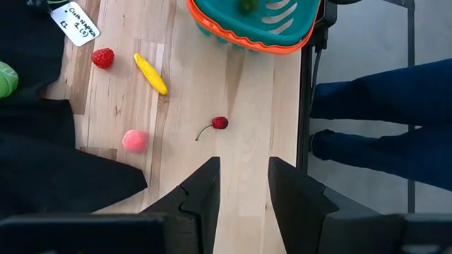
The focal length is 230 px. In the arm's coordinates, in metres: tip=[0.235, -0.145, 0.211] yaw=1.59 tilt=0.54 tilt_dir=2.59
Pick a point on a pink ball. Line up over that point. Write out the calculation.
Pink ball: at (134, 141)
Where the gripper would land: (186, 157)
Offset right in the picture ≈ -0.069 m
Offset up in the picture ≈ 0.022 m
Picture right, in the arm's axes = (cos(yaw), sin(yaw)) = (cos(1.59), sin(1.59)) = (-0.019, 1.000)
Picture up, in the arm's axes = (-sin(yaw), cos(yaw)) = (-1.000, -0.019)
Move = offset right × picture right + offset up × picture up = -0.069 × (-0.019, 1.000) + 0.022 × (-1.000, -0.019) = (-0.021, -0.069) m
Goal = tip + move = (0.235, -0.145) + (-0.021, -0.069) = (0.214, -0.214) m
Length of the move = √((-0.021)² + (-0.069)²) = 0.072 m
Lined up before the move (within 0.02 m)? 0.072 ≥ 0.02, so no
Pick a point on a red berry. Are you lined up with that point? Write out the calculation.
Red berry: at (103, 58)
Where the gripper would land: (186, 157)
Offset right in the picture ≈ -0.109 m
Offset up in the picture ≈ 0.126 m
Picture right, in the arm's axes = (cos(yaw), sin(yaw)) = (cos(1.59), sin(1.59)) = (-0.019, 1.000)
Picture up, in the arm's axes = (-sin(yaw), cos(yaw)) = (-1.000, -0.019)
Move = offset right × picture right + offset up × picture up = -0.109 × (-0.019, 1.000) + 0.126 × (-1.000, -0.019) = (-0.124, -0.111) m
Goal = tip + move = (0.235, -0.145) + (-0.124, -0.111) = (0.111, -0.256) m
Length of the move = √((-0.124)² + (-0.111)²) = 0.166 m
Lined up (within 0.02 m)? 0.166 ≥ 0.02, so no
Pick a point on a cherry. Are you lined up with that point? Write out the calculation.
Cherry: at (219, 123)
Where the gripper would land: (186, 157)
Offset right in the picture ≈ 0.046 m
Offset up in the picture ≈ 0.049 m
Picture right, in the arm's axes = (cos(yaw), sin(yaw)) = (cos(1.59), sin(1.59)) = (-0.019, 1.000)
Picture up, in the arm's axes = (-sin(yaw), cos(yaw)) = (-1.000, -0.019)
Move = offset right × picture right + offset up × picture up = 0.046 × (-0.019, 1.000) + 0.049 × (-1.000, -0.019) = (-0.050, 0.045) m
Goal = tip + move = (0.235, -0.145) + (-0.050, 0.045) = (0.185, -0.100) m
Length of the move = √((-0.050)² + 0.045²) = 0.067 m
Lined up (within 0.02 m)? 0.067 ≥ 0.02, so no
